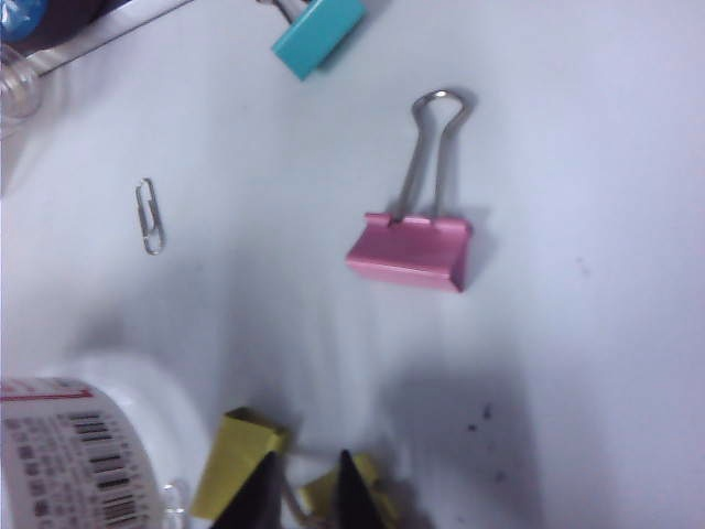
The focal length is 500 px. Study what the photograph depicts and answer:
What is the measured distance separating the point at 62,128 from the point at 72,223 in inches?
1.73

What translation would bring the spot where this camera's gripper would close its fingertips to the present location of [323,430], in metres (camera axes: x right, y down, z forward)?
(0.000, 0.004, 0.028)

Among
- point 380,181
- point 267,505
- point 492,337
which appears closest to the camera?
point 267,505

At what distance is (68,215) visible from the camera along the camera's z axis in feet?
0.619

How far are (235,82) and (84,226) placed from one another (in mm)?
78

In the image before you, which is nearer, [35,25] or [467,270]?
[467,270]

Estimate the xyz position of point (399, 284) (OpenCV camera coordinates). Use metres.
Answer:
(0.010, 0.005, 0.122)

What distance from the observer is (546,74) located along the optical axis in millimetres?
114

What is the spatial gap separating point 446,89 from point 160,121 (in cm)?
10.3

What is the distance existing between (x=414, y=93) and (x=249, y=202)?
57mm

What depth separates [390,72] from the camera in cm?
13.4

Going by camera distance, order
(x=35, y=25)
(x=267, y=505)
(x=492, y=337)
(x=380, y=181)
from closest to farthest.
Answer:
1. (x=267, y=505)
2. (x=492, y=337)
3. (x=380, y=181)
4. (x=35, y=25)

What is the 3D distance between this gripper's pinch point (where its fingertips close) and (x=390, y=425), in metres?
0.026

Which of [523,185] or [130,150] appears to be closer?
[523,185]

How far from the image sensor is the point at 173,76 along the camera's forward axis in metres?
0.176

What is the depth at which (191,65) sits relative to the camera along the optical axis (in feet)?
0.566

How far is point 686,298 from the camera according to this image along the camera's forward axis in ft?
0.309

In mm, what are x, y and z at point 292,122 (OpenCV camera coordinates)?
(-19, -41, 147)

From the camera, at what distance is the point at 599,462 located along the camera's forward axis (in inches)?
3.77

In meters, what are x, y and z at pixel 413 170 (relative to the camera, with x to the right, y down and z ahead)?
(0.014, -0.023, 0.124)

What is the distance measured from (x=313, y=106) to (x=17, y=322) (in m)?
0.142

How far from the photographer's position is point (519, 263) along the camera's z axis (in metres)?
0.109

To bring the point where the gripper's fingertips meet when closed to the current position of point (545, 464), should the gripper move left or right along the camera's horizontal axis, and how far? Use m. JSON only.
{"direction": "right", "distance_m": 0.046}

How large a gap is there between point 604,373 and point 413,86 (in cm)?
8.2

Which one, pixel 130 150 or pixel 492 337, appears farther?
pixel 130 150

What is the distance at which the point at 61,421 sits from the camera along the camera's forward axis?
0.408 feet

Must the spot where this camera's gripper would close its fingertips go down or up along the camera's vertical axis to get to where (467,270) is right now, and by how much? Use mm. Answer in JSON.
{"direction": "up", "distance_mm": 35}
